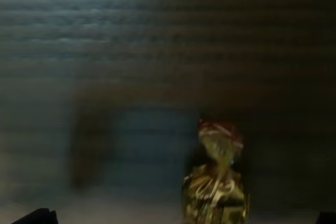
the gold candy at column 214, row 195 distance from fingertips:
1.3 centimetres.
